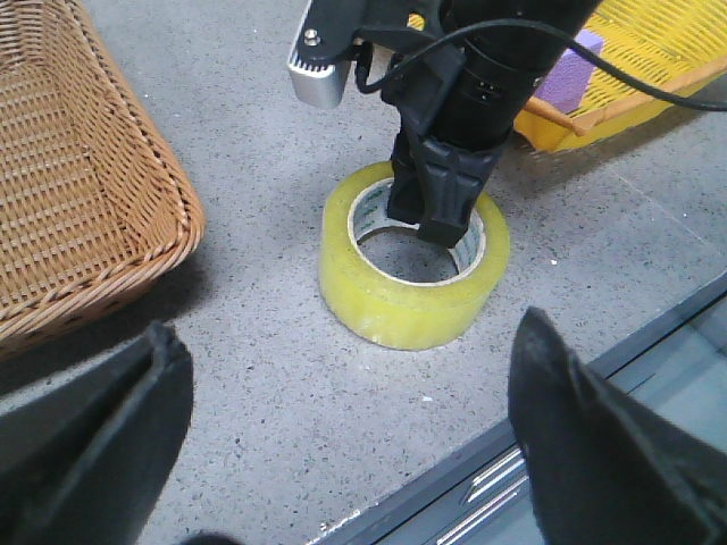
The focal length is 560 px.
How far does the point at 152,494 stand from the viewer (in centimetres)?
9.3

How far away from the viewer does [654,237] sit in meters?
0.399

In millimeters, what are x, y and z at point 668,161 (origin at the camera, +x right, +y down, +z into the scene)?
(245, -69, 452)

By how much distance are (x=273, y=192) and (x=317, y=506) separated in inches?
8.73

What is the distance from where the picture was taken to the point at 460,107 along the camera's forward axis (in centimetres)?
26.0

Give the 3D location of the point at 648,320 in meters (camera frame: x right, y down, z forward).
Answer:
(0.179, 0.046, 0.354)

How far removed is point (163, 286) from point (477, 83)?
0.745 feet

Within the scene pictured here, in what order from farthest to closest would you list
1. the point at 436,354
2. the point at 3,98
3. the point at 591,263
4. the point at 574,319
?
1. the point at 3,98
2. the point at 591,263
3. the point at 574,319
4. the point at 436,354

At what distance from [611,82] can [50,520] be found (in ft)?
1.759

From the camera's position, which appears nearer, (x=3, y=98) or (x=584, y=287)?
(x=584, y=287)

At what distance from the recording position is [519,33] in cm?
22.7

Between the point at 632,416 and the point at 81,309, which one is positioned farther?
the point at 81,309

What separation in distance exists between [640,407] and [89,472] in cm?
7.6

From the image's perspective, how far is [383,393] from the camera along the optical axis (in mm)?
313

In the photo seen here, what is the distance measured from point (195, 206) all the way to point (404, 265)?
0.461 feet

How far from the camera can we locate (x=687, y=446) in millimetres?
72

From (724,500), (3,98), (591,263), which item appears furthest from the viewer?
(3,98)

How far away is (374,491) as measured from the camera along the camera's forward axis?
0.917 feet

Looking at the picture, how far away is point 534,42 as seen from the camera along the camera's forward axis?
0.230 metres

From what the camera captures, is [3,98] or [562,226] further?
[3,98]

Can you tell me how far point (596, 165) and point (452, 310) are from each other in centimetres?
22.6

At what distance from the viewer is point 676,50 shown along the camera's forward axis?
1.752 feet

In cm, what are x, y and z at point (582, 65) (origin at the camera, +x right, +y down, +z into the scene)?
(16.5, -13.8, 42.6)
